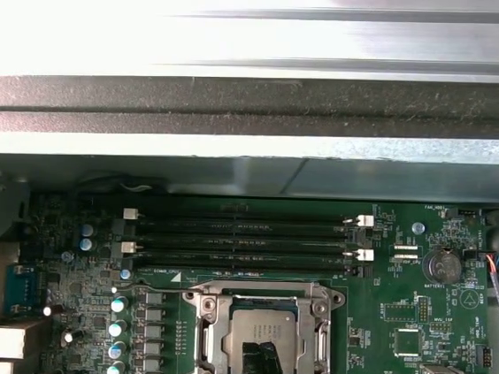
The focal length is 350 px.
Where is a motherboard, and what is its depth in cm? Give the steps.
Position in the image: (366, 293)
Opposite edges: (4, 308), (486, 308)
Size in the image = 486 - 4 = 482 px
True size ~ 30.5 cm
Depth = focal length * true size / size in the image = 350 * 30.5 / 482 = 22.1 cm
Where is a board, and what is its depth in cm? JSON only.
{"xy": [402, 321], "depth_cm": 22.1}
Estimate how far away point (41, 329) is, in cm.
21.3
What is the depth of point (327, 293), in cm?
21.9
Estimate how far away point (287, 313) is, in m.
0.214
